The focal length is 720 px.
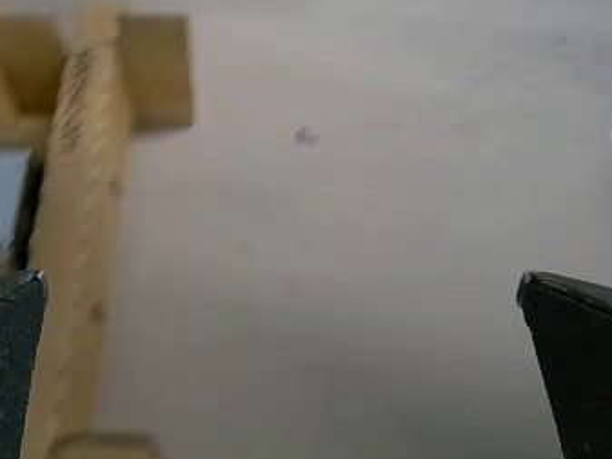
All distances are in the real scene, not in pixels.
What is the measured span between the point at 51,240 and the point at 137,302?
1.61 inches

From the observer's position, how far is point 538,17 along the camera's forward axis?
0.292m

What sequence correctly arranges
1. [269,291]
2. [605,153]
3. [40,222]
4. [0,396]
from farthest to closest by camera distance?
[605,153], [269,291], [40,222], [0,396]

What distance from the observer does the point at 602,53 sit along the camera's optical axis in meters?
0.283

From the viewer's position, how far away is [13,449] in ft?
0.274

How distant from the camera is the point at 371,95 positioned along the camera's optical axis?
268mm

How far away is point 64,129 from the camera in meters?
0.209

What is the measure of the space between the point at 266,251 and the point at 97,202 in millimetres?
58

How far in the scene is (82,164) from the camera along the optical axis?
20.3 centimetres

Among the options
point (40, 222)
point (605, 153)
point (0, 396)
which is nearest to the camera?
point (0, 396)

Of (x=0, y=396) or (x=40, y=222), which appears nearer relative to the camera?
(x=0, y=396)

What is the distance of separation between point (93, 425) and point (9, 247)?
5.6 cm

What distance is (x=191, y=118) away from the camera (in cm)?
25.5

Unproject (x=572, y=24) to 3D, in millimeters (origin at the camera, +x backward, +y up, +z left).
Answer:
(-291, 79, -102)

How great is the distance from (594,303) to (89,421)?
142 millimetres

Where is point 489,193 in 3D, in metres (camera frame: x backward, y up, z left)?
(-0.248, 0.012, -0.060)

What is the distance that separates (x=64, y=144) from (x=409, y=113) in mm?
124

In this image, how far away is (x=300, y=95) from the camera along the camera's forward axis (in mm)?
267

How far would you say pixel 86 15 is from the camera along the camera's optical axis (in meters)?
0.233

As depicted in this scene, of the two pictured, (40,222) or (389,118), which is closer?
(40,222)

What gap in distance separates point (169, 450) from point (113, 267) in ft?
0.204

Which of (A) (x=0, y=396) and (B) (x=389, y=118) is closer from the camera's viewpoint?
(A) (x=0, y=396)

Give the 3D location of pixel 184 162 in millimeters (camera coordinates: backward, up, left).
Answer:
(-250, 23, 43)
